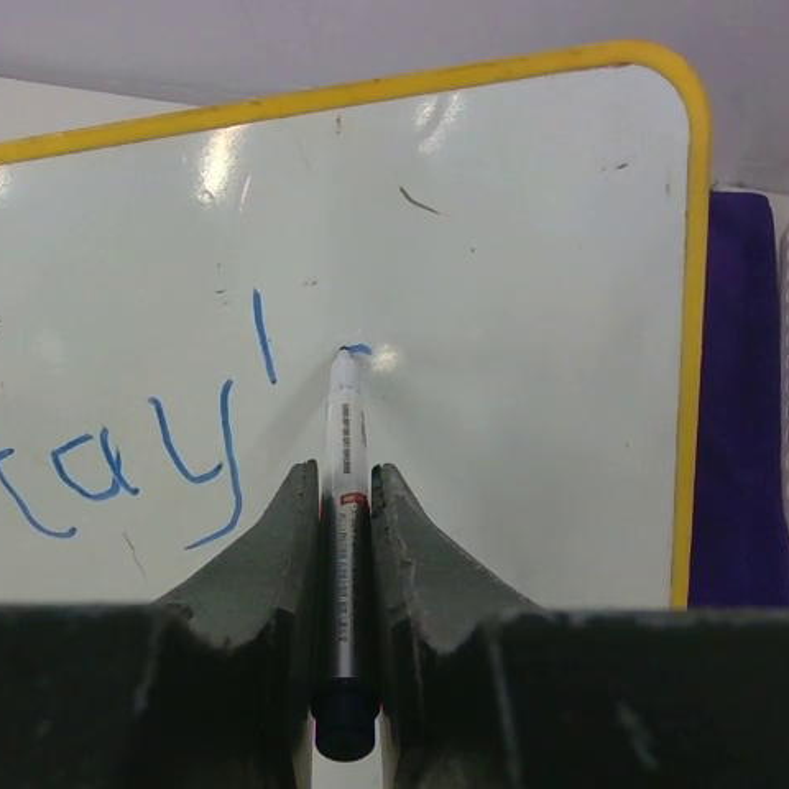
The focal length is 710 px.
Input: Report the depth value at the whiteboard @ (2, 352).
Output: 217 millimeters.
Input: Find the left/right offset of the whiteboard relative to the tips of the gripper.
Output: Left 107 millimeters.
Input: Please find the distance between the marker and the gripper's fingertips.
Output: 61 millimeters.
